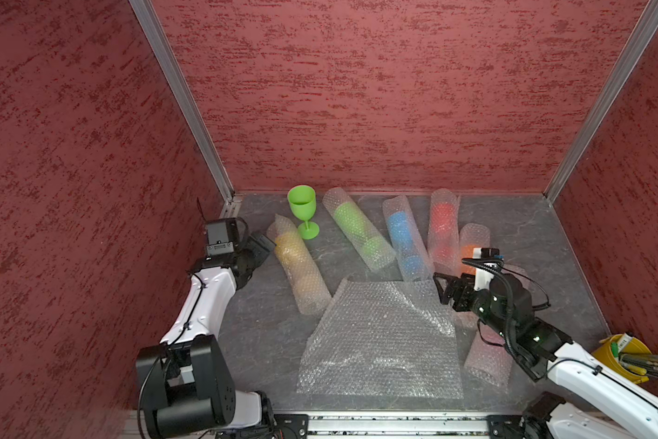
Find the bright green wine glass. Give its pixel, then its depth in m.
(302, 198), 1.043 m
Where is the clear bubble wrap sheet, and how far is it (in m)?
(369, 330), 0.906 m
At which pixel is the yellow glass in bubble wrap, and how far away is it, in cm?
(310, 287), 89.6 cm
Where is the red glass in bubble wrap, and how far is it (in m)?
(443, 229), 1.039 m
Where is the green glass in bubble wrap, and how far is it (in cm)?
(373, 251), 98.4 cm
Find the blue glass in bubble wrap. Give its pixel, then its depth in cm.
(412, 254), 97.6 cm
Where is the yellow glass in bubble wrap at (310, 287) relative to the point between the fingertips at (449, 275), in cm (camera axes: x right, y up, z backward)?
-34.8, -4.6, -9.1
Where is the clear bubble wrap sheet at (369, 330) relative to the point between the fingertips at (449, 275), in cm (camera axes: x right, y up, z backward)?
-19.2, -16.1, -10.0
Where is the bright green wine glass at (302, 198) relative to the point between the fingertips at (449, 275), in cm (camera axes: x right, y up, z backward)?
-40.0, 20.3, -23.7
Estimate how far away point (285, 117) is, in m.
1.017
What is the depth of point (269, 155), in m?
1.127
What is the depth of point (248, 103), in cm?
98.5
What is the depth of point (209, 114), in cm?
102.2
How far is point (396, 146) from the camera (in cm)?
109.5
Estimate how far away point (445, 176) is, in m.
1.200
